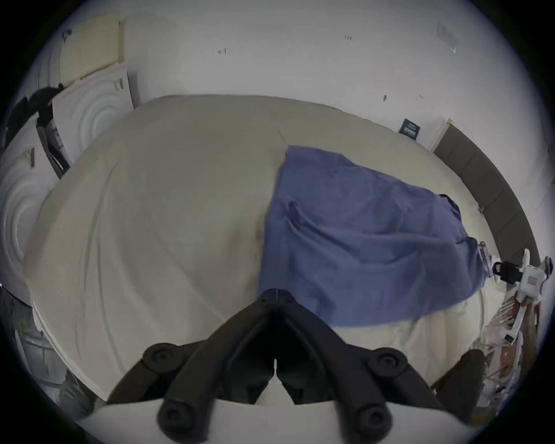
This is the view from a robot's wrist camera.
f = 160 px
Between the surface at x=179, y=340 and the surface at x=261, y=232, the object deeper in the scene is the surface at x=261, y=232.
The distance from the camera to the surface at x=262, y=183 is 265 millimeters.
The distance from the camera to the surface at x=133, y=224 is 188 millimeters.
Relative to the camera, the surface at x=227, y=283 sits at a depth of 172 millimeters.
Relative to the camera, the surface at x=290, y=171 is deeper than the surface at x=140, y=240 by 104 millimeters.
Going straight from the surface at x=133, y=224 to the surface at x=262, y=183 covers 222 millimeters.
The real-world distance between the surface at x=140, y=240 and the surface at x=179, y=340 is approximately 145 millimeters.
